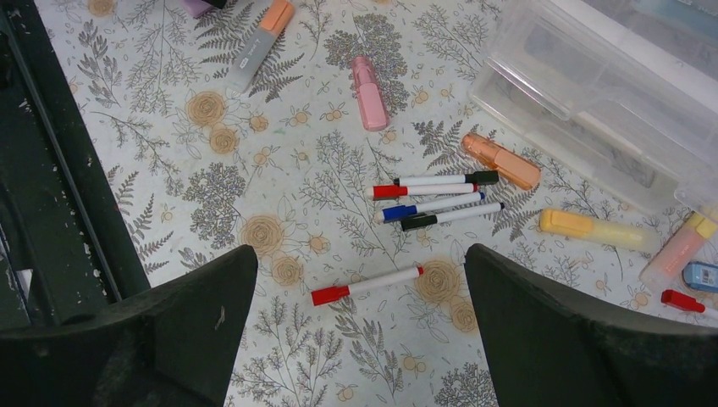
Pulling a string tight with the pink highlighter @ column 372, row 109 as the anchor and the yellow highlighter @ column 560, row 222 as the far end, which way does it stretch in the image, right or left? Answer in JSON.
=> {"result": "right"}
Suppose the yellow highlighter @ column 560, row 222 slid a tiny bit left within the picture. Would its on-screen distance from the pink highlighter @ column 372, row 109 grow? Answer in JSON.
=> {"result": "no"}
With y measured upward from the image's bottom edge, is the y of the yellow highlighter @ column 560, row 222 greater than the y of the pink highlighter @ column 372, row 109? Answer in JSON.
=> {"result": "no"}
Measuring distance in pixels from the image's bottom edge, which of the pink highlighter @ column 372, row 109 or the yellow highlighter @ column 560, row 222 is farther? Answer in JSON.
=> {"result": "the pink highlighter"}
